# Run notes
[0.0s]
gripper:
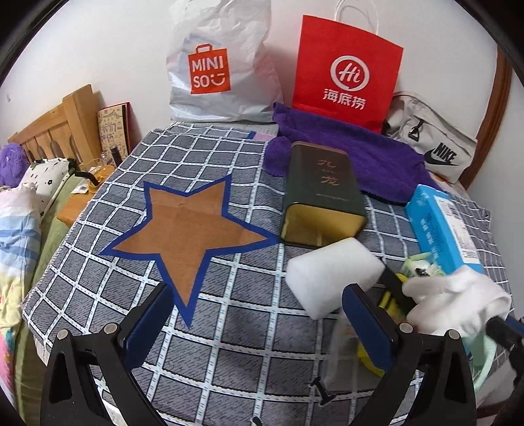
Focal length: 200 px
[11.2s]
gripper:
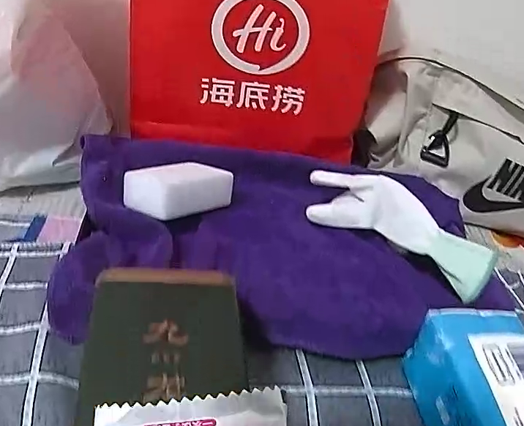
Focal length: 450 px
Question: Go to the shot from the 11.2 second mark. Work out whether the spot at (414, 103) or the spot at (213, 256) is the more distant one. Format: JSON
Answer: {"estimate": "spot at (414, 103)"}

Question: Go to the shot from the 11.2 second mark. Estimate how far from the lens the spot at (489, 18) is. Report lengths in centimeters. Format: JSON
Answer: {"estimate_cm": 51.7}

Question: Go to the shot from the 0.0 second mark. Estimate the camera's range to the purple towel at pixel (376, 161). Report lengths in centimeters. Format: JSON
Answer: {"estimate_cm": 34.4}

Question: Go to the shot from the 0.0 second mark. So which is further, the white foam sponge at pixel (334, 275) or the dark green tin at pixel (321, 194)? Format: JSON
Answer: {"estimate": "dark green tin"}

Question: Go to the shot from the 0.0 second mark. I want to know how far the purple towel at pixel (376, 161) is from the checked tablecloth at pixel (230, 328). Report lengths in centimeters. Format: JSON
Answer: {"estimate_cm": 39.4}

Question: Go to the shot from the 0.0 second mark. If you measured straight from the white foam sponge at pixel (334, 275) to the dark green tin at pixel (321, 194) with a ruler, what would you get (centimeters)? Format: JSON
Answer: {"estimate_cm": 7.4}

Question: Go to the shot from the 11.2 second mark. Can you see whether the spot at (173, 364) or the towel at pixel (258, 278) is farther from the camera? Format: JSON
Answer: {"estimate": "towel at pixel (258, 278)"}

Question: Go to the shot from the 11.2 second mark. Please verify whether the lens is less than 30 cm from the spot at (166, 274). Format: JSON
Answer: {"estimate": true}

